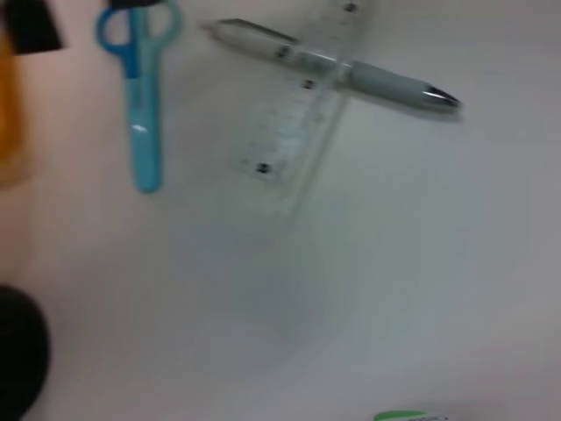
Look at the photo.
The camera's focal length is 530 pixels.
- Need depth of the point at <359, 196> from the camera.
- 262 millimeters
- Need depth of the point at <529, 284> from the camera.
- 231 millimeters
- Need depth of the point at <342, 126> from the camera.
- 274 millimeters
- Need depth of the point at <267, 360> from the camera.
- 252 millimeters
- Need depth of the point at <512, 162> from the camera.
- 247 millimeters
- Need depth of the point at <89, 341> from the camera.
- 280 millimeters
